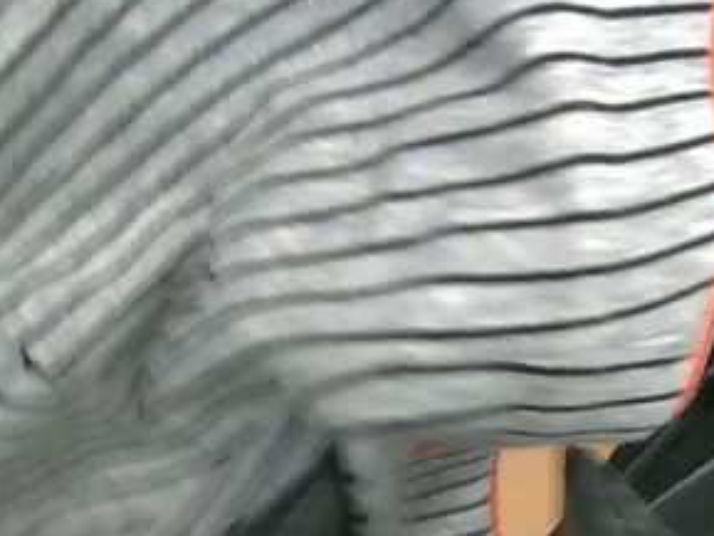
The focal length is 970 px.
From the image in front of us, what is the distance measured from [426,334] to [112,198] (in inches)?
1.69

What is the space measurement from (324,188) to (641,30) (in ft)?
0.14

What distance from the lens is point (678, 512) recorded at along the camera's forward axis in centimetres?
18.9

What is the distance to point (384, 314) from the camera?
0.388ft

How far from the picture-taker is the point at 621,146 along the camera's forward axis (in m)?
0.11

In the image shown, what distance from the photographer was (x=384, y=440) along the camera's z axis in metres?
0.13

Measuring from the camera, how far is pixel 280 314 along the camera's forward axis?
122 mm

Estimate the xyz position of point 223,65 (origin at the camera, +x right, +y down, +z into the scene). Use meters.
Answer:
(-0.015, -0.024, 0.122)

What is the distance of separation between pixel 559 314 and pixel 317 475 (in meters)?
0.04

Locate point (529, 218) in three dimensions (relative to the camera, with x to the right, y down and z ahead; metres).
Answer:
(0.020, -0.006, 0.113)

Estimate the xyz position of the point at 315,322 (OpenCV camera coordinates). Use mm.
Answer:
(-5, 7, 121)

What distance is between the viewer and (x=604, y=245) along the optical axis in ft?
0.36

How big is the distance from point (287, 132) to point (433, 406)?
38mm

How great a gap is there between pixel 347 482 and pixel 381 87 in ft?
0.17

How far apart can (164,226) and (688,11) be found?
70 mm

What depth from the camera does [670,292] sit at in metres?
0.11

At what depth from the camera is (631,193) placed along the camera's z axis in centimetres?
11.1

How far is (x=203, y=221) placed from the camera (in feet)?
0.42
